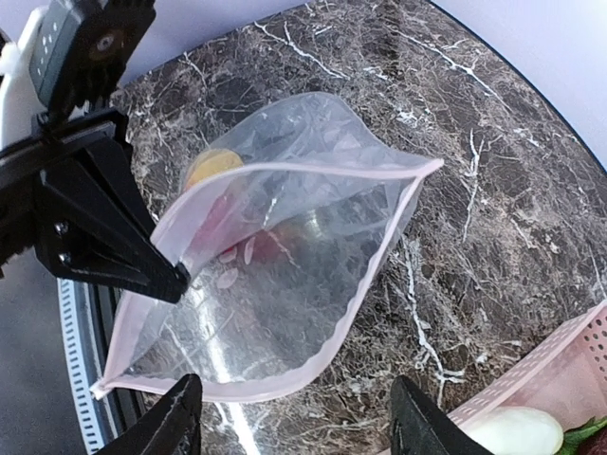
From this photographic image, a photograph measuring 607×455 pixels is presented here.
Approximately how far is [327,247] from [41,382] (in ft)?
1.578

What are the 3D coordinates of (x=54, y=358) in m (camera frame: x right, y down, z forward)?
(-0.362, 0.196, 0.369)

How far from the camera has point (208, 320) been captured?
356 mm

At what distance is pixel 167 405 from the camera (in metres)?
0.071

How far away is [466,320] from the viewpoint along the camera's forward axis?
0.994 feet

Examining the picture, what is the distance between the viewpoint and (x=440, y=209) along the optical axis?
1.172 ft

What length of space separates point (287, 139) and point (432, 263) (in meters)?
0.247

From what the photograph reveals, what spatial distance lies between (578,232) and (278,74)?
1.663ft

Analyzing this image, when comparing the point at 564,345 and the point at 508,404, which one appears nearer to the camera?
the point at 564,345

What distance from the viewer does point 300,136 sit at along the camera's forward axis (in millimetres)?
431

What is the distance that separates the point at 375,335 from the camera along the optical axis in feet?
1.044

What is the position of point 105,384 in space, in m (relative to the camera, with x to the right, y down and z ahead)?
(-0.115, 0.095, 0.160)

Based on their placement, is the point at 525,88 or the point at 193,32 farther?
the point at 193,32

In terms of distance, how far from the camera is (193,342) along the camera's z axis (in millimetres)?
349

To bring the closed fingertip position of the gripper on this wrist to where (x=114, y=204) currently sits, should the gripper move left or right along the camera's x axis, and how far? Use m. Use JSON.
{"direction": "left", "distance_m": 0.079}

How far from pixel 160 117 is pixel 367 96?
0.350 metres

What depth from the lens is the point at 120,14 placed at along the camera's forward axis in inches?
3.18

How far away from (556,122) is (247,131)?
482 mm

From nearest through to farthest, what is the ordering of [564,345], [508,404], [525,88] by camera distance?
[564,345] < [508,404] < [525,88]

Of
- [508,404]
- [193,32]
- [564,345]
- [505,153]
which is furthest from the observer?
[193,32]

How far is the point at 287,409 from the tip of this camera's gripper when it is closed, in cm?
25.0

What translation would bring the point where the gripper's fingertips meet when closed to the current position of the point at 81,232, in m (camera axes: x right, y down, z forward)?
(-0.101, -0.050, 0.036)

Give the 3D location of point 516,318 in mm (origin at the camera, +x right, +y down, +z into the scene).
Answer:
(243, 98, 290)

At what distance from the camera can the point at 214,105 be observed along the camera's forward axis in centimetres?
49.7

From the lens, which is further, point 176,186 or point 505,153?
point 176,186

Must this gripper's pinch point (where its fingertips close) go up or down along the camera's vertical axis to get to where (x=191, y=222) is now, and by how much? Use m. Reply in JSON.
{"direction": "up", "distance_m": 0.054}

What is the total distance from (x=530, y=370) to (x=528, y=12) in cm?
51.6
